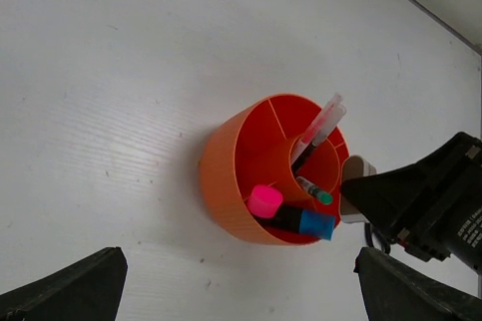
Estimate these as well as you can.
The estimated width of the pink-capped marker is 2.7 centimetres.
